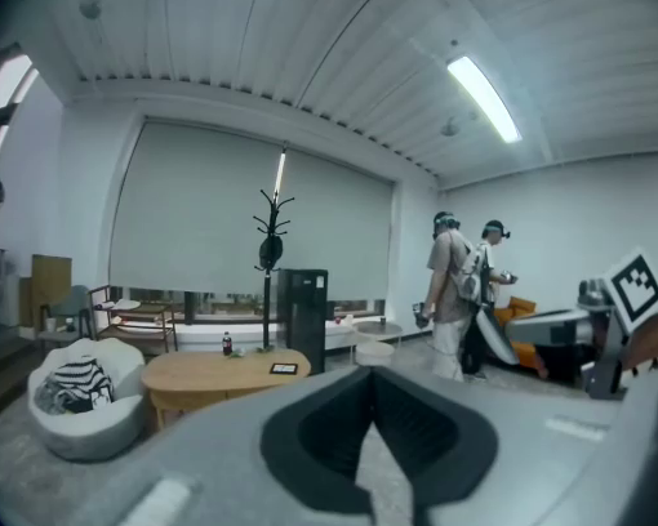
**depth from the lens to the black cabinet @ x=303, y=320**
The depth is 166 cm.

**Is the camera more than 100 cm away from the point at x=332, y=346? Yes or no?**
Yes.

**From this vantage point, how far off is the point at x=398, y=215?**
About 267 cm.

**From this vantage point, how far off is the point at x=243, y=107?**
Estimated at 164 cm.

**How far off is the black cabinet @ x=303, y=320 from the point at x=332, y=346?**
They're about 76 cm apart.

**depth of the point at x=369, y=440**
Close to 97 cm.

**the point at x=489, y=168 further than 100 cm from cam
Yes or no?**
Yes.

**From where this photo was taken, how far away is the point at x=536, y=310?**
I'd say 159 cm.

